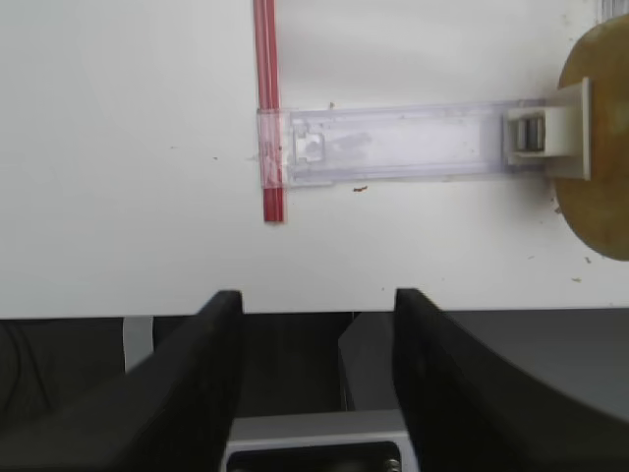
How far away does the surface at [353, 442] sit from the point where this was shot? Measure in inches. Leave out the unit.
9.2
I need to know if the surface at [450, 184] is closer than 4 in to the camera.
No.
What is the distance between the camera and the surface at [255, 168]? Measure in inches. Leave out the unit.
9.7
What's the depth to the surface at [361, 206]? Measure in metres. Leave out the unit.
0.246
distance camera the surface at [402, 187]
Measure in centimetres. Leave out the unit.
24.4
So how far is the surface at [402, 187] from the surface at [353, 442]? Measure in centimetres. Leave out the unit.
12.6
